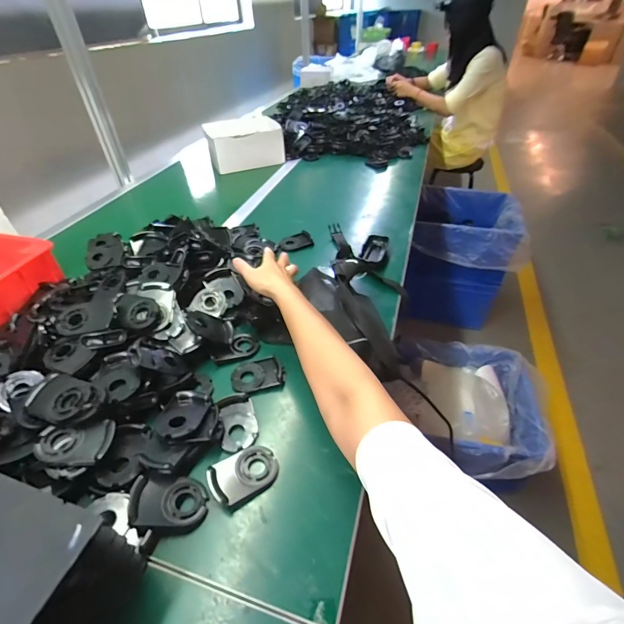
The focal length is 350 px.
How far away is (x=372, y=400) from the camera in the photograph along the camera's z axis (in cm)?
34.3

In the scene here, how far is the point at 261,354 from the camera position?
1.926 feet

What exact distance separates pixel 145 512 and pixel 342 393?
0.258 m

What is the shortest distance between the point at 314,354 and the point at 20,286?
620mm

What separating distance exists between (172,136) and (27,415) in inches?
86.02

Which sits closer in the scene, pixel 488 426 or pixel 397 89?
pixel 488 426

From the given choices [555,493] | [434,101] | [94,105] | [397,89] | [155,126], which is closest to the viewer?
[94,105]

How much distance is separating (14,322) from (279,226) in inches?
31.41

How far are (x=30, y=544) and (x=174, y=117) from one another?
242.6cm

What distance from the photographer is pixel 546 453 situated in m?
0.979

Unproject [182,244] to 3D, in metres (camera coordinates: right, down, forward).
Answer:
(-0.254, -0.132, 0.681)

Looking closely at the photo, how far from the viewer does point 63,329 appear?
0.514 meters

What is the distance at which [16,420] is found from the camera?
1.424 feet

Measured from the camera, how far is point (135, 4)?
204.4 centimetres

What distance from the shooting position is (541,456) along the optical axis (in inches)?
38.57

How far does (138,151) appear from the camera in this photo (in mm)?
2050

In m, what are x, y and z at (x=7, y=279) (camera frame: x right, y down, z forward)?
(-0.561, -0.059, 0.639)

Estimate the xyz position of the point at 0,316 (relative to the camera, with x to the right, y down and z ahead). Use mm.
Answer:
(-570, 8, 634)

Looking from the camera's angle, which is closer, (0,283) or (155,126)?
(0,283)

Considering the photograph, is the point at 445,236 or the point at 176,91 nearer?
the point at 445,236

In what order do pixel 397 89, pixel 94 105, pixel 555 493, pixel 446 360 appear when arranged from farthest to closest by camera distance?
pixel 397 89 > pixel 446 360 > pixel 555 493 > pixel 94 105

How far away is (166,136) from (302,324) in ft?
7.246

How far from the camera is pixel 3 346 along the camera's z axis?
1.816 ft
